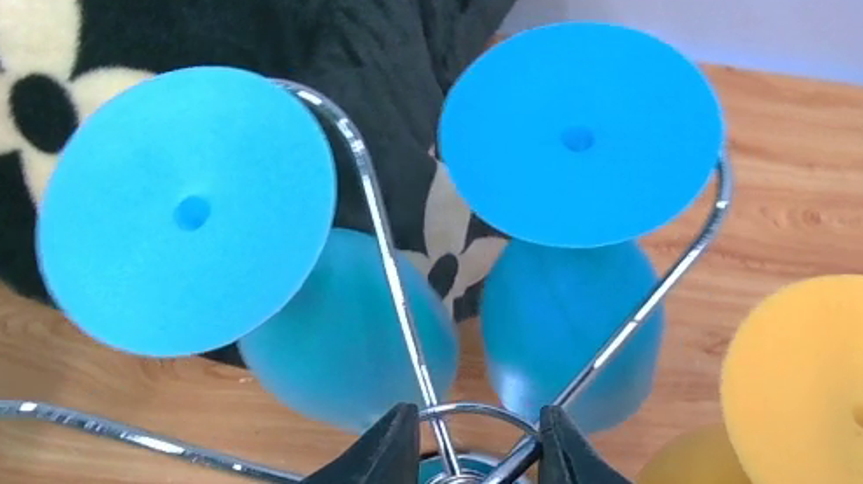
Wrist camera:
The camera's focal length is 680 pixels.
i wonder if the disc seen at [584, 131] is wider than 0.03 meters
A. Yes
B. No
A.
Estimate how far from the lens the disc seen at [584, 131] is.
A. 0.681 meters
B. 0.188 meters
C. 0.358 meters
B.
